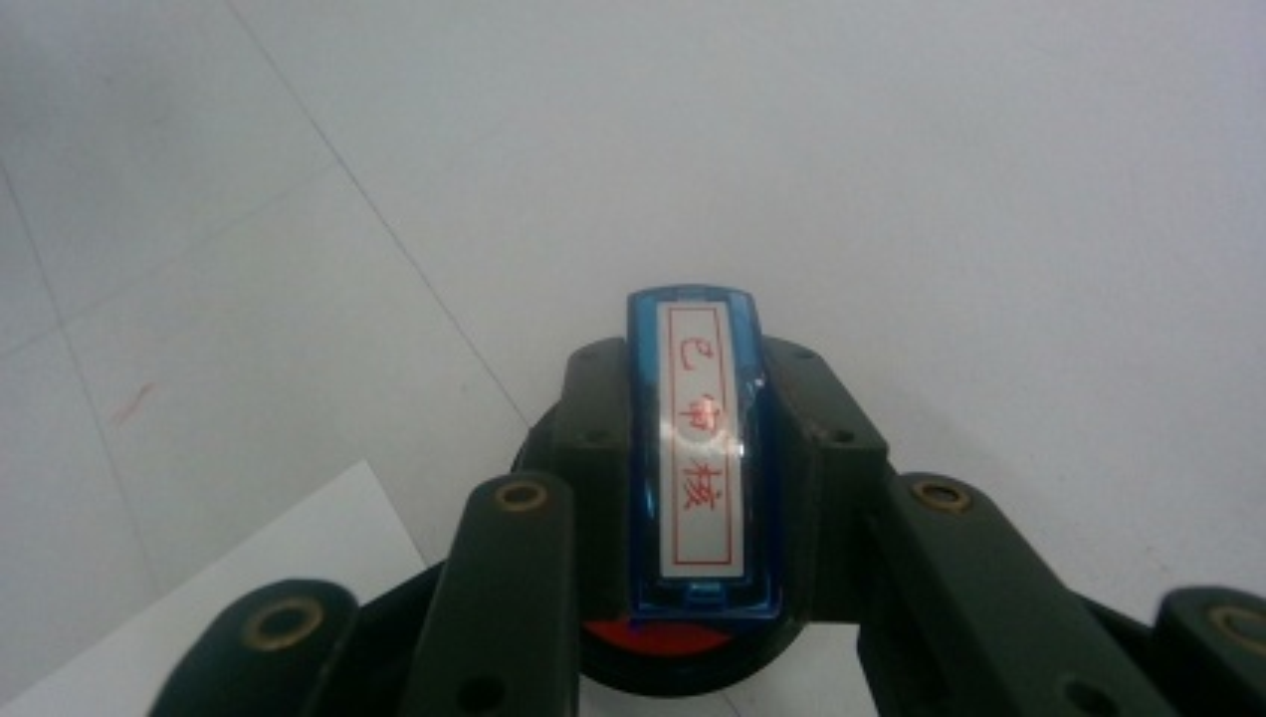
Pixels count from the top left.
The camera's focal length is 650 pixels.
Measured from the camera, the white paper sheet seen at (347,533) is 15 centimetres away.
